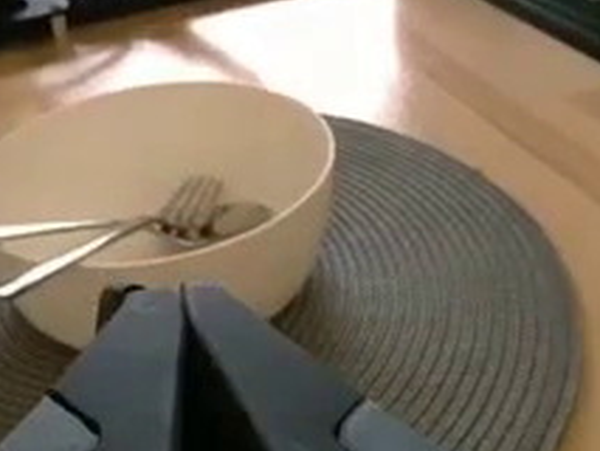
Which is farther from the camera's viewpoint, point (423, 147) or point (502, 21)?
point (502, 21)

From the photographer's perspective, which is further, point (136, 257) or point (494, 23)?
point (494, 23)

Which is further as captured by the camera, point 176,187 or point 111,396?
point 176,187

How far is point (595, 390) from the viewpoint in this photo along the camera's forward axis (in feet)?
1.14

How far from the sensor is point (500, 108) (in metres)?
0.55

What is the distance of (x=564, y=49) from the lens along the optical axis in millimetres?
611

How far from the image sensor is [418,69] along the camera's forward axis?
23.66 inches

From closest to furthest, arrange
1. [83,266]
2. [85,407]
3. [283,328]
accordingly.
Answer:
[85,407], [83,266], [283,328]

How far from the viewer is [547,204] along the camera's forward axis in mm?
453

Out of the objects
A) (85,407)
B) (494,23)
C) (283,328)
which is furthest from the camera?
(494,23)

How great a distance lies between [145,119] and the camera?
0.45 metres

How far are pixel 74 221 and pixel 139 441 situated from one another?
370 millimetres

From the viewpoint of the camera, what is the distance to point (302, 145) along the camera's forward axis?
407mm

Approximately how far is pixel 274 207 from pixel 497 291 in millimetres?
101

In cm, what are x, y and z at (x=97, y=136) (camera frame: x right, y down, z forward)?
(-9.9, -4.3, 43.7)

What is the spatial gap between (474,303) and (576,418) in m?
0.07

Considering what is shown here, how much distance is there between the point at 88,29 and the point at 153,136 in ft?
1.02

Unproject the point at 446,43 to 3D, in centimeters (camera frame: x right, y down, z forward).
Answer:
(9.3, -12.1, 63.0)

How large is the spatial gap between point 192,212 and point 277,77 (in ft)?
0.62

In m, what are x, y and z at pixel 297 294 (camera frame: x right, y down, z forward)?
(-0.003, 0.029, 0.397)

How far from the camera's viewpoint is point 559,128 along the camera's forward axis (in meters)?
0.52

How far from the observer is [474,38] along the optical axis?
0.64m

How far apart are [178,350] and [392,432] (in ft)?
0.07
